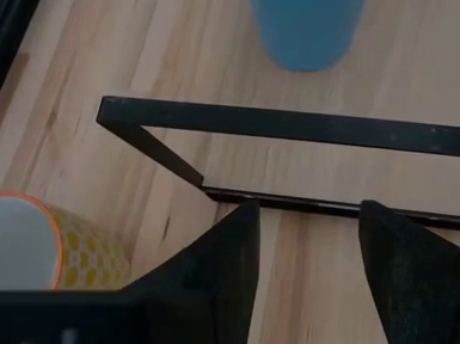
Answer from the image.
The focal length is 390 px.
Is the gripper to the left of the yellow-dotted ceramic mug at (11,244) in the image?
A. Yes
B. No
B
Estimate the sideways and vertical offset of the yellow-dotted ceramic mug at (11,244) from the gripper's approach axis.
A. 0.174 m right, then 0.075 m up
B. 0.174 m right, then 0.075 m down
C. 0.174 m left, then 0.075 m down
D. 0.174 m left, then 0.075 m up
C
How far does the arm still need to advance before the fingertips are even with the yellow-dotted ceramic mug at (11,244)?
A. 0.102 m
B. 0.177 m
A
